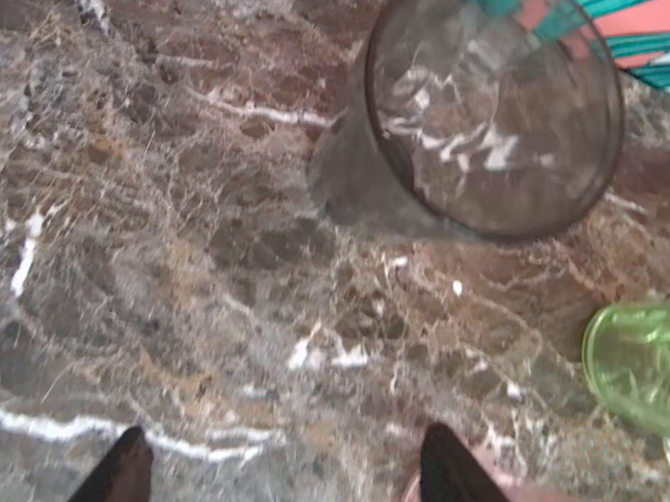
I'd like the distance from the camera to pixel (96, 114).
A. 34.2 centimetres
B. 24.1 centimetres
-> B. 24.1 centimetres
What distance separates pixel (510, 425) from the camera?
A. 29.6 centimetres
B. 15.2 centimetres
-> A. 29.6 centimetres
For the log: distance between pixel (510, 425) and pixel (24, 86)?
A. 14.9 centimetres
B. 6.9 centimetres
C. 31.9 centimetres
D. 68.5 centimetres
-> C. 31.9 centimetres
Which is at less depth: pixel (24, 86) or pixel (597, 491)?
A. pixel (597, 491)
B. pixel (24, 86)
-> B. pixel (24, 86)
